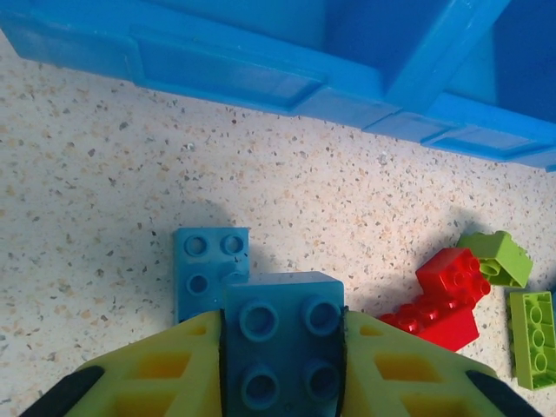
Question: What gripper opening do I need for the red lego seen at (450, 274)?
A) 37 millimeters
B) 73 millimeters
C) 19 millimeters
Answer: A

Question: Pick the nearer of the red lego seen at (450, 274) and the blue brick seen at (284, 329).
A) the red lego
B) the blue brick
Answer: B

